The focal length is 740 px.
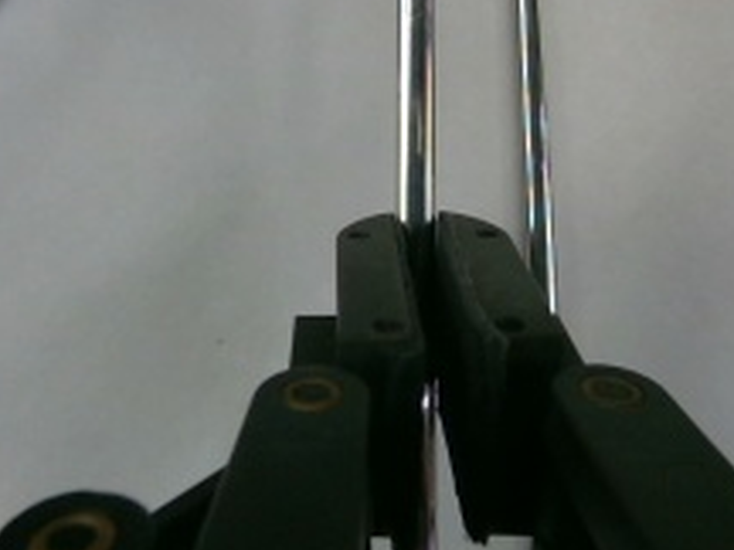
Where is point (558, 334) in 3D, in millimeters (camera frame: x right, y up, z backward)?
(19, -6, -75)

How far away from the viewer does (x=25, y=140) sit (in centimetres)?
15.4

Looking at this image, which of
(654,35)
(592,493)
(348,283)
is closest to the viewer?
(592,493)

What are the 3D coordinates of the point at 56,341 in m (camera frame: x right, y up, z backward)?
(-0.066, -0.014, -0.156)

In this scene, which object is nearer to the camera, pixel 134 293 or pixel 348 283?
pixel 348 283

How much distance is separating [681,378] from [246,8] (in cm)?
11.7

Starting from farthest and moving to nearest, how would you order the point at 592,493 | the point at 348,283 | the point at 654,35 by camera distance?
the point at 654,35 → the point at 348,283 → the point at 592,493

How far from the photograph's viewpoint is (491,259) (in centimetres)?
9.0

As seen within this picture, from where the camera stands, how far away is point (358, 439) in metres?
0.064

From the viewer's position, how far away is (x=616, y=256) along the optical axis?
5.90 inches

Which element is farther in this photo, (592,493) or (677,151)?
(677,151)

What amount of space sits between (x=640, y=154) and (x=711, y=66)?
0.076 ft

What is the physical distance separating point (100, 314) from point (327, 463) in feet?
0.353

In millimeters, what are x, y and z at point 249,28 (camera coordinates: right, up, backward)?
(-25, 52, -151)

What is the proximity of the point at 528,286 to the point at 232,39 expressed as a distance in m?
0.096

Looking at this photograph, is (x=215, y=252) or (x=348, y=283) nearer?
(x=348, y=283)

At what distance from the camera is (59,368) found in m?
0.156

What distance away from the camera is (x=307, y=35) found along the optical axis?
5.94 inches

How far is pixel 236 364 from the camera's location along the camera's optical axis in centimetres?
15.4

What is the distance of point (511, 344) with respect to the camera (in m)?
0.073

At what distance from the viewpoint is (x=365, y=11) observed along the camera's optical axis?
150mm

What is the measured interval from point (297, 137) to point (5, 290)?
0.070m

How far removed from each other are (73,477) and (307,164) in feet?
0.269
